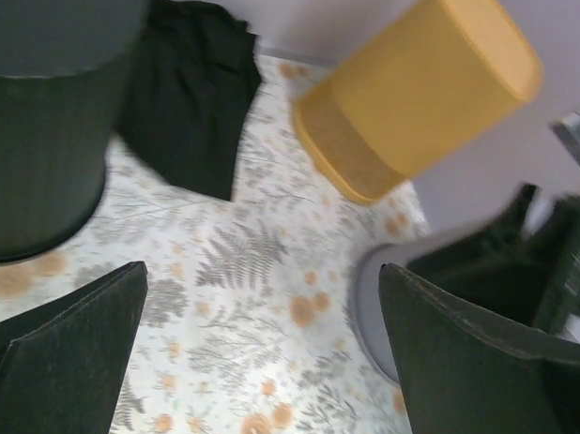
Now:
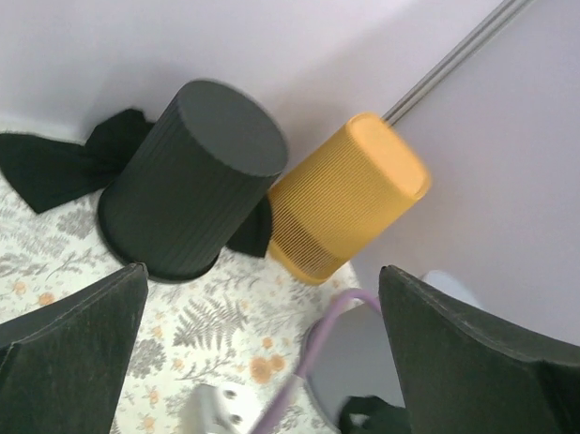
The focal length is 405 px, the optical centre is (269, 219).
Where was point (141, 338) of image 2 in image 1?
[156, 279]
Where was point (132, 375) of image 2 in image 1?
[147, 324]
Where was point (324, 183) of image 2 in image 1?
[393, 74]
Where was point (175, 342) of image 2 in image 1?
[199, 281]
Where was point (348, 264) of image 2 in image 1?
[409, 180]
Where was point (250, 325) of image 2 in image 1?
[290, 257]
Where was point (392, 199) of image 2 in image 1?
[490, 97]
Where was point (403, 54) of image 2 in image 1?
out of view
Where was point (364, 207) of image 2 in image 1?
[447, 109]
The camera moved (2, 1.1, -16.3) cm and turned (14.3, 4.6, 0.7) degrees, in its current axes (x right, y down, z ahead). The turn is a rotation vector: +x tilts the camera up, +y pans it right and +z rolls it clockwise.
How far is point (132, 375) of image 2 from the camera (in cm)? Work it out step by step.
Same point in image 1: (147, 324)
Lens distortion: small
Corrected for the turn = (147, 324) rotated by (-14.3, -4.6, -0.7) degrees = (97, 449)
Parallax in y = 449 - 375 = 74 px
Pixels from centre = 449 - 219 = 230 px
Depth = (focal length * move down - pixels from centre * move ahead) / parallax = (405 * 1.1 - 230 * (-16.3)) / 74 = (445.5 - (-3749)) / 74 = 4194.5 / 74 = 56.7 cm
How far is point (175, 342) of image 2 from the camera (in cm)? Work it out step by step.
Same point in image 1: (199, 281)
Lens distortion: small
Corrected for the turn = (199, 281) rotated by (-14.3, -4.6, -0.7) degrees = (160, 394)
Parallax in y = 394 - 342 = 52 px
Pixels from centre = 394 - 219 = 175 px
Depth = (focal length * move down - pixels from centre * move ahead) / parallax = (405 * 1.1 - 175 * (-16.3)) / 52 = (445.5 - (-2852.5)) / 52 = 3298 / 52 = 63.4 cm
